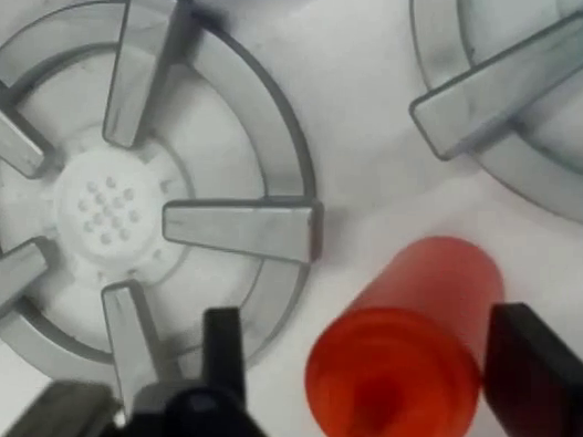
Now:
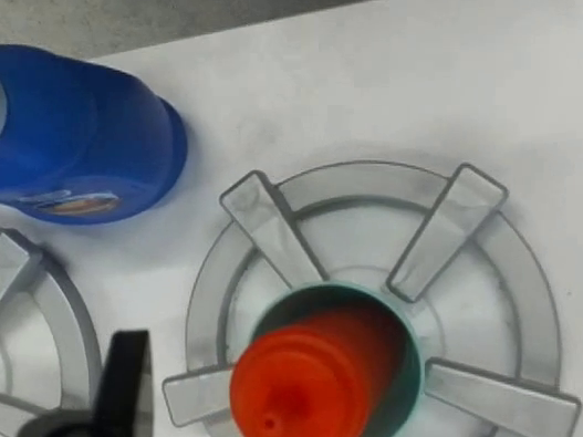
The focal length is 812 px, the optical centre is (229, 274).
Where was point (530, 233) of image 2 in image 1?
out of view
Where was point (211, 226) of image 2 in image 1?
out of view
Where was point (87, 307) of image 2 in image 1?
[265, 65]
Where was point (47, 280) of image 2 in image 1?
[205, 38]
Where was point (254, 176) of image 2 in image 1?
out of view
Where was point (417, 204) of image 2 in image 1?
out of view
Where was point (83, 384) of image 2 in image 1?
[289, 158]
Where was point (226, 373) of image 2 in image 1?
[497, 67]
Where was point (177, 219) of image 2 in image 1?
out of view
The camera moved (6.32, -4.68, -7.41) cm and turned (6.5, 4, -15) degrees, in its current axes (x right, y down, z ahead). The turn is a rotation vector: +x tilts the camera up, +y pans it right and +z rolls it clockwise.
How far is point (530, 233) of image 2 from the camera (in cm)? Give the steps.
Match in image 1: out of view, so can't triangulate
Estimated depth ≈ 28.6 cm
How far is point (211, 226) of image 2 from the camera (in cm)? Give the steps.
Match in image 1: out of view, so can't triangulate
Estimated depth ≈ 31.7 cm
